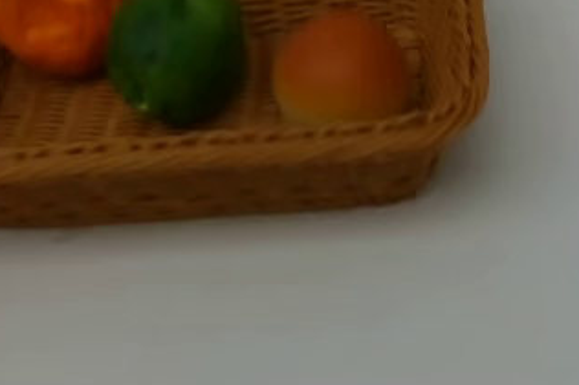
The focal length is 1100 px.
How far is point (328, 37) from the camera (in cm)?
52.8
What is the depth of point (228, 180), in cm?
50.2
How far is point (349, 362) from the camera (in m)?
0.475
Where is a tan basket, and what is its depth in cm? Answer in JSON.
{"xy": [22, 149], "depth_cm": 48.5}
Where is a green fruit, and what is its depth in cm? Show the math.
Position in the image: (178, 30)
Edges: (109, 50), (244, 50)
Size in pixels = 244 - 109 = 135 px
True size ≈ 6.7 cm
Distance from the camera = focal length × true size / size in pixels = 1100 × 6.7 / 135 = 54.6 cm
